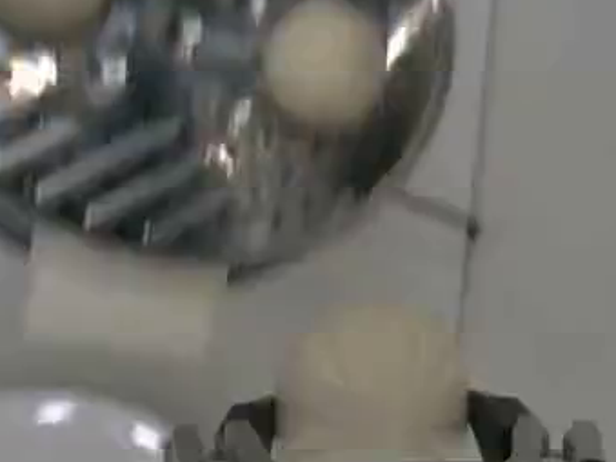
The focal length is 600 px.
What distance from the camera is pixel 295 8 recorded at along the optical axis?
0.380 m

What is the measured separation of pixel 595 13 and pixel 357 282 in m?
0.470

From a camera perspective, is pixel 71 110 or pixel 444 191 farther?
pixel 444 191

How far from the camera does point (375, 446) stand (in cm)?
19.4

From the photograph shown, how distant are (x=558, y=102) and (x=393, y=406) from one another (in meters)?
0.564

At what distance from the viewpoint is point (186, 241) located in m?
0.336

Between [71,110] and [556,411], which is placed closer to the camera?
[71,110]

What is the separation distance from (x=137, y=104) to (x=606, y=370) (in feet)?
1.759

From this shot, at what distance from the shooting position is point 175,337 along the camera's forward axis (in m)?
0.278

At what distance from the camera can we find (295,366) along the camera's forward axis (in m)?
0.213

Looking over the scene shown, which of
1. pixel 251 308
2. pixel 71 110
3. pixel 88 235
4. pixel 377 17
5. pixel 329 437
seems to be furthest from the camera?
pixel 251 308

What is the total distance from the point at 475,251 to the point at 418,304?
8.6 cm

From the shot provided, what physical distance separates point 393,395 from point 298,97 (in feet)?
0.676

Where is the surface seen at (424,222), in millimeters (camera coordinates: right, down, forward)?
(113, -7, 567)

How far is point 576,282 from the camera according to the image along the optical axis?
616mm

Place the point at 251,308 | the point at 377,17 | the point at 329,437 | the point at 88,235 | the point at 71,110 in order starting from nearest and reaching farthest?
the point at 329,437 < the point at 88,235 < the point at 71,110 < the point at 377,17 < the point at 251,308

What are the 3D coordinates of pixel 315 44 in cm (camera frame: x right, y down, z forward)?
(0.5, -10.7, 35.1)

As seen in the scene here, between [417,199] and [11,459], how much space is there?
1.293 ft

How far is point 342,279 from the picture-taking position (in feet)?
1.726

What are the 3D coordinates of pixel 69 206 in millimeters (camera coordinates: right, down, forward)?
(-123, -12, 319)

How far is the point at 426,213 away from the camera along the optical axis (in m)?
0.570

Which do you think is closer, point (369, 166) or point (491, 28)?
point (369, 166)

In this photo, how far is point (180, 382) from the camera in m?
0.460
